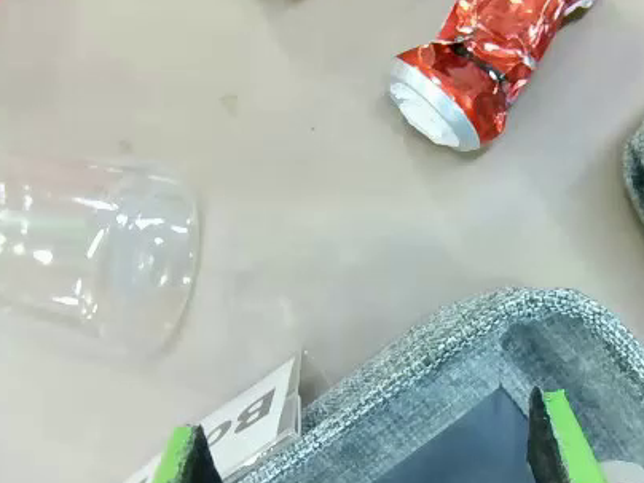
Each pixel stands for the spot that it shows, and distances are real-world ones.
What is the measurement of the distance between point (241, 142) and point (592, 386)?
7.37 inches

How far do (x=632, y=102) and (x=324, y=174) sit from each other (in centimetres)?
15.0

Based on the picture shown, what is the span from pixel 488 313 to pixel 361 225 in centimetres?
10.0

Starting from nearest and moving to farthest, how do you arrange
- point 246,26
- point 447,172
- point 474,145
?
point 474,145 < point 447,172 < point 246,26

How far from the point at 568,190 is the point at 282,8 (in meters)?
0.166

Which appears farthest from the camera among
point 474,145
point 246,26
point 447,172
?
point 246,26

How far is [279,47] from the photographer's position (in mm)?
276

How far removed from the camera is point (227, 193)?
26.8 cm

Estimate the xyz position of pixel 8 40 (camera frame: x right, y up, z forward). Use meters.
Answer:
(-0.197, 0.128, 0.312)

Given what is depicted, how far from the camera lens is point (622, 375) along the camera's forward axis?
15.9cm

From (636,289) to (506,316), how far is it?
10.6 cm

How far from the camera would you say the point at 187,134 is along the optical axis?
10.91 inches

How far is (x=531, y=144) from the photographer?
24.6 cm

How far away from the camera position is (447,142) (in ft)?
0.757

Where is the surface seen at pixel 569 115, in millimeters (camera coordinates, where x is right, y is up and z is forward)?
(113, 59, 245)

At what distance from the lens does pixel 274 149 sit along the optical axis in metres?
0.268

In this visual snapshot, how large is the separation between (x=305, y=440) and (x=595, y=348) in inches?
3.74

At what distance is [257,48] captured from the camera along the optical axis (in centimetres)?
27.8

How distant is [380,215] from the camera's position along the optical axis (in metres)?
0.254

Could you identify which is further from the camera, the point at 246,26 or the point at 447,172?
the point at 246,26

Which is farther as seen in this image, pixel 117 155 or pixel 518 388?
pixel 117 155

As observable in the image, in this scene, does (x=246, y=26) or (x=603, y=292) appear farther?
(x=246, y=26)

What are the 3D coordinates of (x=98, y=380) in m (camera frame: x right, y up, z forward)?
(-0.112, -0.068, 0.266)
